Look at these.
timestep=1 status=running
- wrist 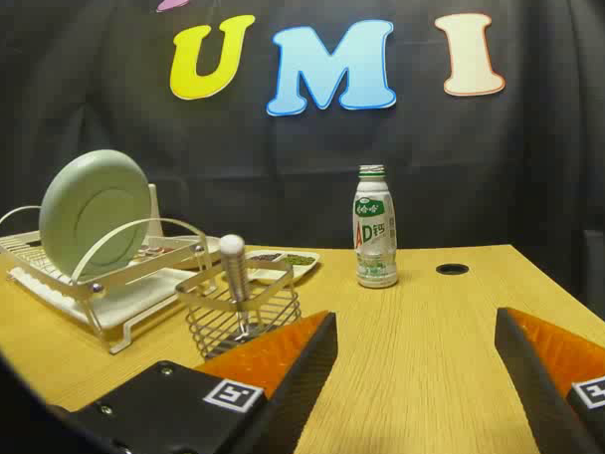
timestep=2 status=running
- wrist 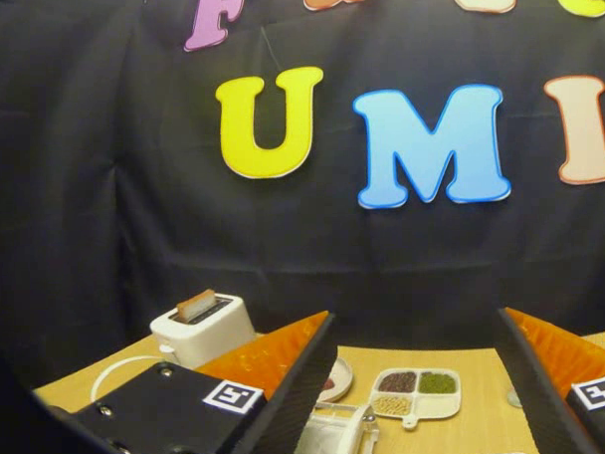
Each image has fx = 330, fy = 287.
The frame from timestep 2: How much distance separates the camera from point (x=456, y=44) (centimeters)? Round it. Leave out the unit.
60

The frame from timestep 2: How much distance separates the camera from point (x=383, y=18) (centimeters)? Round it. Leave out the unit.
66

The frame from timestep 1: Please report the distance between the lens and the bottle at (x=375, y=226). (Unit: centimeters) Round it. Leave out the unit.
44

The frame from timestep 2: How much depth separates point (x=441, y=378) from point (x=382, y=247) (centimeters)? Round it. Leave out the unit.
24

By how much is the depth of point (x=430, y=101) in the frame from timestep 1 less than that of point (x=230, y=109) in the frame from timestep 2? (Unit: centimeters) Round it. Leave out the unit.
13

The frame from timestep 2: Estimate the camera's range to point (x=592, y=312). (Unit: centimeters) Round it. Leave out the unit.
56

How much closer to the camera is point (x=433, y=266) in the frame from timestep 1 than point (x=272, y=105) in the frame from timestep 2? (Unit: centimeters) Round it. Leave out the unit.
27

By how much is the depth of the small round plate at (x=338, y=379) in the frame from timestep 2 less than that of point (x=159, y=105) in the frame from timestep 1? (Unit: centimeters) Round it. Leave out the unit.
39

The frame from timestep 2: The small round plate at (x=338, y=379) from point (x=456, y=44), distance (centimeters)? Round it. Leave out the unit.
89

